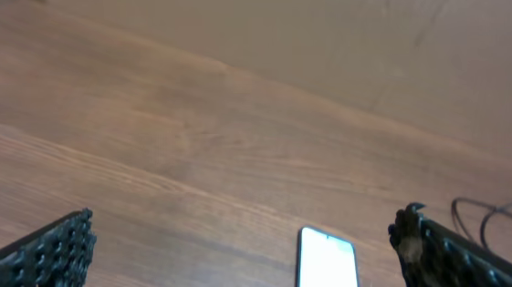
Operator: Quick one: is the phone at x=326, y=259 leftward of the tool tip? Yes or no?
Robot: No.
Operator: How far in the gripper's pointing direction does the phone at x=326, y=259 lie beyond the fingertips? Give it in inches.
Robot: Looks like 7.4 inches.
